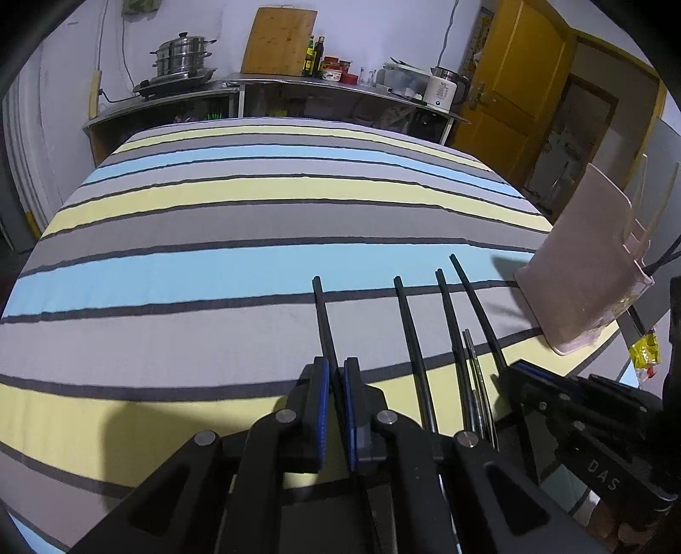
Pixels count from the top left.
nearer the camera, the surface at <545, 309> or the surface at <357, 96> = the surface at <545, 309>
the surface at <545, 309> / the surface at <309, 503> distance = 233 mm
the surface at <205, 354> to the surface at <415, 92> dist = 1531 mm
